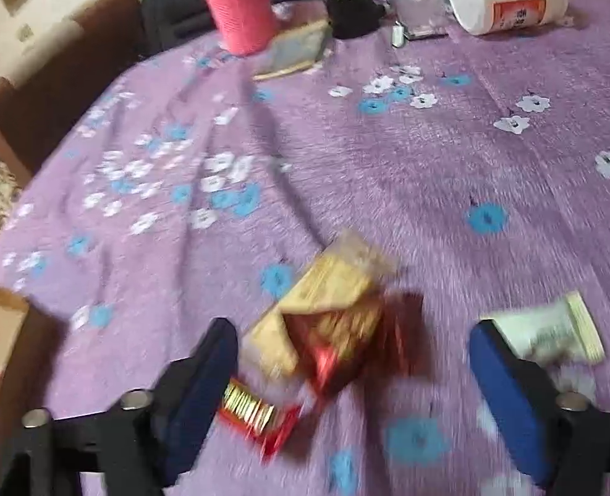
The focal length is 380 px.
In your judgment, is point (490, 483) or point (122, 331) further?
point (122, 331)

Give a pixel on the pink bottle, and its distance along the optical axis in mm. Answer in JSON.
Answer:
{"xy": [238, 2], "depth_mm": 398}

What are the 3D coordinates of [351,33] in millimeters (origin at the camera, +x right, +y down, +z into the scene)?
(49, -248, 388)

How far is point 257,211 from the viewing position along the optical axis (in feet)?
0.833

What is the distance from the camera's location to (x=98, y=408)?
21.2 centimetres

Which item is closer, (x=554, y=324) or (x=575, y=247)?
(x=554, y=324)

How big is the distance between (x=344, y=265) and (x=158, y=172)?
0.768 feet

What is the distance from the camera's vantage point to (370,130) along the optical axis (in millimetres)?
272

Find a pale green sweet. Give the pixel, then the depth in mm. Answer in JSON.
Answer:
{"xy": [550, 330], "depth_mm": 131}

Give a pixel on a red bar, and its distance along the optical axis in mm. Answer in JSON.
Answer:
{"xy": [259, 417], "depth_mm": 160}

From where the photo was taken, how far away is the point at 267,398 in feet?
0.596

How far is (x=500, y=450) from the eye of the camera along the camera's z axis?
0.128m

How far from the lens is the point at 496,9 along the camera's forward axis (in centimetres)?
26.2

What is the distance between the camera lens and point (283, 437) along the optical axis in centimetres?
15.7

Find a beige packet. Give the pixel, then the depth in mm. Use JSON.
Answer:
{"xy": [324, 299], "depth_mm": 193}

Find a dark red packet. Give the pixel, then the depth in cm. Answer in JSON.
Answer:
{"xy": [358, 342], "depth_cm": 15.1}

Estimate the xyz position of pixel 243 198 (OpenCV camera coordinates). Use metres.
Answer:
(-0.044, -0.034, 0.267)

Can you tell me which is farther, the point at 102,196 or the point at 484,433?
the point at 102,196

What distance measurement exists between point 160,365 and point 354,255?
13.6cm

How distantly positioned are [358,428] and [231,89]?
14.60 inches

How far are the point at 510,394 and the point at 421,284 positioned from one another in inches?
4.51

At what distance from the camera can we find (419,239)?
8.01 inches
